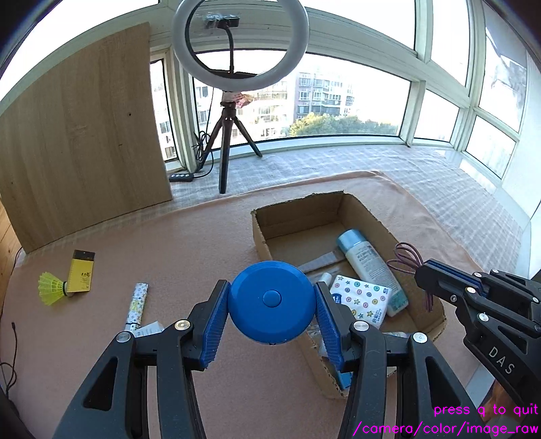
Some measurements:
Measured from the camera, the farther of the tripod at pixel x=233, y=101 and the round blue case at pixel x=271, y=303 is the tripod.
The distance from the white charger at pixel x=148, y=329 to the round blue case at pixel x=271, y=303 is 19.4 cm.
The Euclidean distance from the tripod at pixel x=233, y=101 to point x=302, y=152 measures 28.3 cm.
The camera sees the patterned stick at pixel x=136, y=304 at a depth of 23.1 cm.
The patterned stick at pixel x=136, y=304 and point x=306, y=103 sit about 65.6 cm from each other.
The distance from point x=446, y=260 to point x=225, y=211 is 44.4 cm.
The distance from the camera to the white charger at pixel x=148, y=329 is 19.7 cm.
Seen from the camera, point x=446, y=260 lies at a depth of 29.4 cm.
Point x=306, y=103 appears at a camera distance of 54.9 cm.
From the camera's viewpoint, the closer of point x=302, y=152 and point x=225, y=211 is point x=225, y=211.
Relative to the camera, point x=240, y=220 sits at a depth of 36.4 cm.
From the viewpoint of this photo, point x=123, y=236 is 33.3 cm away.
